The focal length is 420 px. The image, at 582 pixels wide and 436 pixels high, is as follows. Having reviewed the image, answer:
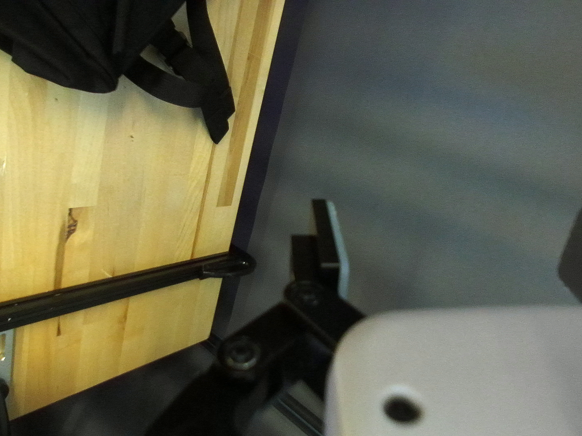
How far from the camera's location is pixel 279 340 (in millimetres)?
107

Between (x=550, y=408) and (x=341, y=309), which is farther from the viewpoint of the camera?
(x=341, y=309)

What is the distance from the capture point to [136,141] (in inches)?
17.34

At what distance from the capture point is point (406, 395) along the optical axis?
0.074 m

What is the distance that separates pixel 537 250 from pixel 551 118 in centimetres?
15.7

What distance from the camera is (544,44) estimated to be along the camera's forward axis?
0.504 meters

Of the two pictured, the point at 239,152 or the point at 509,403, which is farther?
the point at 239,152

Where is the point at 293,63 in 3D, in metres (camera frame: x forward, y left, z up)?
(0.699, -0.004, 0.257)

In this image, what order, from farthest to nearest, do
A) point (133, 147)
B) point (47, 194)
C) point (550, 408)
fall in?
point (133, 147) > point (47, 194) > point (550, 408)

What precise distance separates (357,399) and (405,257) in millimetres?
558

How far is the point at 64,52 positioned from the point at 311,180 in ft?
1.472

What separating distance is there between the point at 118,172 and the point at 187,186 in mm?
97

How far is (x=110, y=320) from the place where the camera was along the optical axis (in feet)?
1.673

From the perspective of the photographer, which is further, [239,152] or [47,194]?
[239,152]

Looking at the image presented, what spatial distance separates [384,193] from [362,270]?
12.1cm

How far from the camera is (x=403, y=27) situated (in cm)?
59.5

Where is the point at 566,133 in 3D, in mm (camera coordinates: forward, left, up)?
(497, -317, 97)

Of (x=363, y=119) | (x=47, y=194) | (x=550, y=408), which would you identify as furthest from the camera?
(x=363, y=119)

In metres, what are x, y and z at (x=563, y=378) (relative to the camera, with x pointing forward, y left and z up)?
(0.073, -0.045, -0.027)

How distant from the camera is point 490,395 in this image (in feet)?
0.232

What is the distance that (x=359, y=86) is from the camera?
2.089 ft

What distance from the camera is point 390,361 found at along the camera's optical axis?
81 millimetres

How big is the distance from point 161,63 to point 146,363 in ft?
1.320
